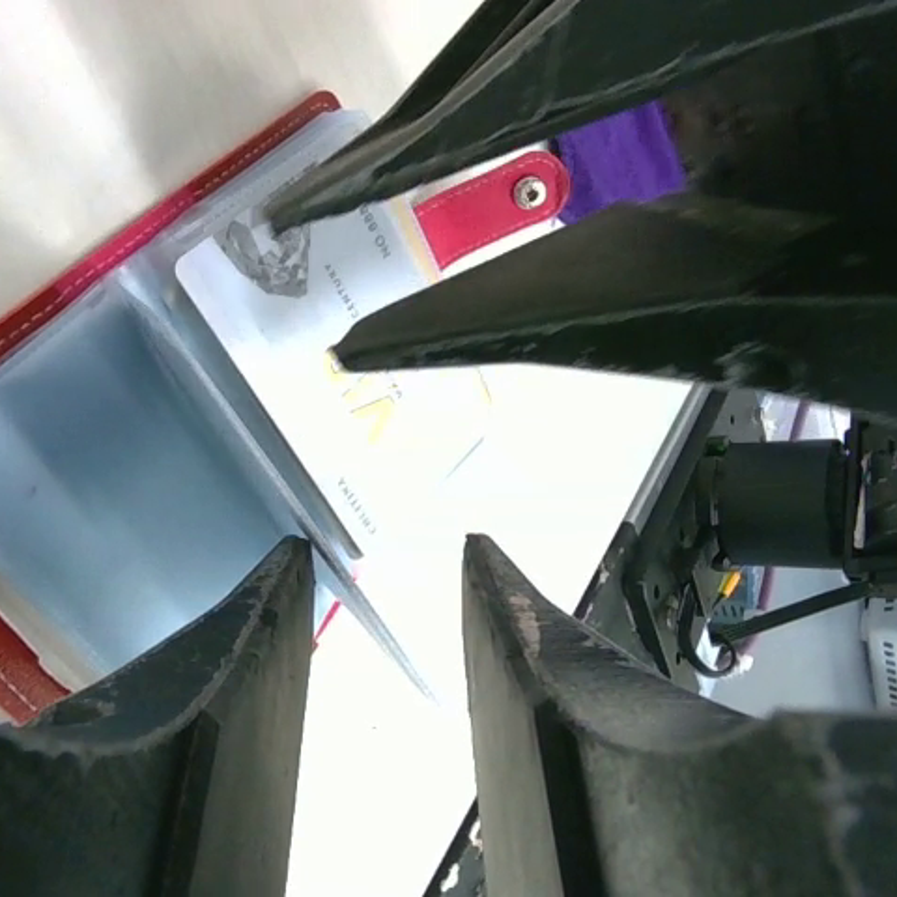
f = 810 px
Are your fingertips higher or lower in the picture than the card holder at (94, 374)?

lower

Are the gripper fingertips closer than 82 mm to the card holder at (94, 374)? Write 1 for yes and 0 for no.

1

